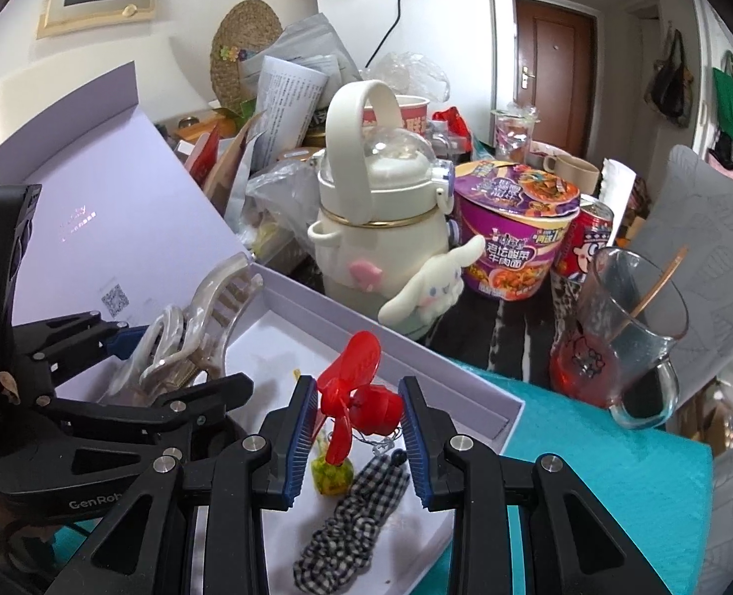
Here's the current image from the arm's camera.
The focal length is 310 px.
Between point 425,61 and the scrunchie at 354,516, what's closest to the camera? The scrunchie at 354,516, by the look of it.
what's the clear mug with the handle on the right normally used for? It's used for holding drinks.
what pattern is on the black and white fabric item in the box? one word Gingham
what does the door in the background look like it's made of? Brown wood
